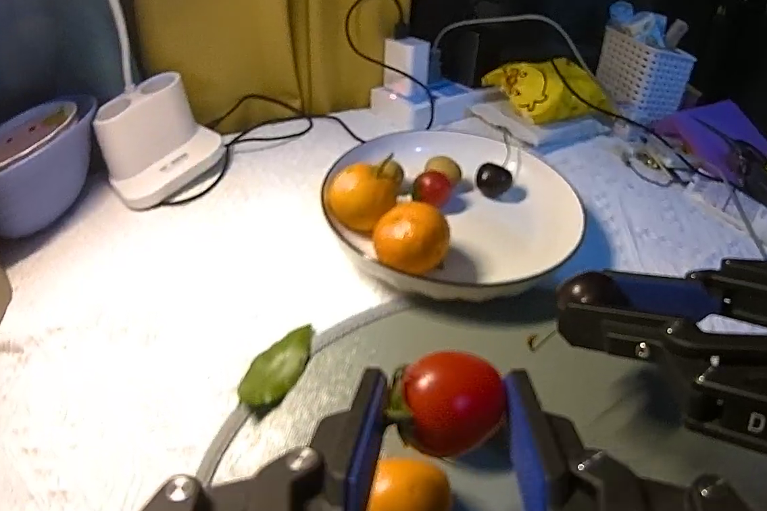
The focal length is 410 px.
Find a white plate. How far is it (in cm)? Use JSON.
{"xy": [511, 241], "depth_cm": 27.6}
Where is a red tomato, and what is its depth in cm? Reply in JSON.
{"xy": [454, 393], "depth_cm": 10.3}
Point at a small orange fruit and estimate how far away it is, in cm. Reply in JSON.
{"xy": [413, 232], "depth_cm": 21.8}
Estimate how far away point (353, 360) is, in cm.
20.1
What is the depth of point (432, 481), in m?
0.14
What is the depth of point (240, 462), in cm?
15.4
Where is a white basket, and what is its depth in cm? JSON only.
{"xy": [646, 79], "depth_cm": 41.2}
